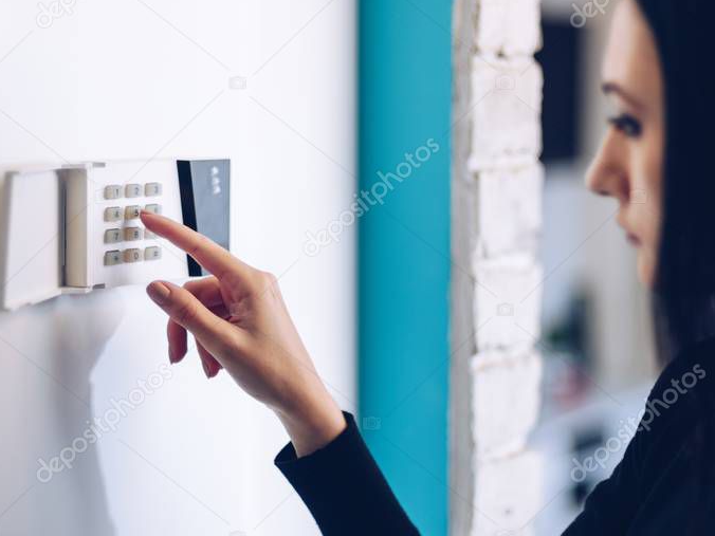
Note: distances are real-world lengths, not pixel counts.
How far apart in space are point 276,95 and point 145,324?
24 cm

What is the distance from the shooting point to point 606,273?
175 cm

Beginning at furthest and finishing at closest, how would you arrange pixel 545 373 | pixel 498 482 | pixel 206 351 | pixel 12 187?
pixel 545 373
pixel 498 482
pixel 206 351
pixel 12 187

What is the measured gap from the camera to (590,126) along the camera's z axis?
1.64 m

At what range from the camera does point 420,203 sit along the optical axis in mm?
908

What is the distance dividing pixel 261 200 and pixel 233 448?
0.21 m

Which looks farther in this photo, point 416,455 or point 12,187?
point 416,455

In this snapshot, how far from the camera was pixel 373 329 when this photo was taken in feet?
3.13

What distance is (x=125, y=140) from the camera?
0.65 m

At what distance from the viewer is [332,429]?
67 cm

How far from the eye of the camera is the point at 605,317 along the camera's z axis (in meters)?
1.75

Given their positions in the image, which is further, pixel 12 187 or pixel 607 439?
pixel 607 439

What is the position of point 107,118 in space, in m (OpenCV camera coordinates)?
(-0.17, -0.10, 0.63)

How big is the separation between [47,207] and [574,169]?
4.02 feet

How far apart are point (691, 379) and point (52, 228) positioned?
1.44ft

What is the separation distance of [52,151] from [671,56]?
1.26 feet

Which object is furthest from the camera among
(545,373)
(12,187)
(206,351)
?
(545,373)

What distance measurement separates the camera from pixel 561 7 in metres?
1.58

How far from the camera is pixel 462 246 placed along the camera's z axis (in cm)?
88

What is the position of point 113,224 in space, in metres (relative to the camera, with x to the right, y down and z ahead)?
(-0.16, -0.03, 0.60)

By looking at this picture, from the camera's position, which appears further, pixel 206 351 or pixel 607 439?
pixel 607 439

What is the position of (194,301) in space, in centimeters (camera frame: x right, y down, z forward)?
(-11, 2, 61)

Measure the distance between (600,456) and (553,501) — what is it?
0.16 meters
